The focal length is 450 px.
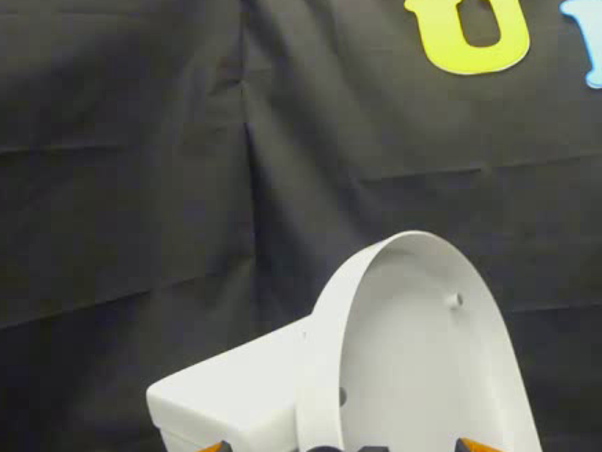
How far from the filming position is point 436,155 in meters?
1.050

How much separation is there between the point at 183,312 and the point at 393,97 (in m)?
0.785

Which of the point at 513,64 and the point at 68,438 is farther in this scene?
the point at 513,64

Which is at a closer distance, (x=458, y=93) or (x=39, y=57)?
(x=39, y=57)

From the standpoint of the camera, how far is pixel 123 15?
97.0 cm

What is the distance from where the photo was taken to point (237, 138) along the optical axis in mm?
1158

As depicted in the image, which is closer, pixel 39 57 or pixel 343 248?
pixel 39 57

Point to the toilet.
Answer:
(227, 409)

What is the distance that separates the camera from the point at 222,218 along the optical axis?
1.086 meters

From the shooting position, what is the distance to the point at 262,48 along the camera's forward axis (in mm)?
1217

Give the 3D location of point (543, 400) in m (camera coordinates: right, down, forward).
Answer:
(0.587, 0.483, 0.909)

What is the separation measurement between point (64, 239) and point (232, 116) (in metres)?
0.570

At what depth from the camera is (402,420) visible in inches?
13.75

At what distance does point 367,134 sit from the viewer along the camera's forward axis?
1.108 m

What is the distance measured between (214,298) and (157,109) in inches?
20.93

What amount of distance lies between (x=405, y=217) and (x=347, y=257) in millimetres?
181

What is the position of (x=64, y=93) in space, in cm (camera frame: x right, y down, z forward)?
(-51.9, -33.8, 84.9)

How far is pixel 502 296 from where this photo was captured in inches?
38.24
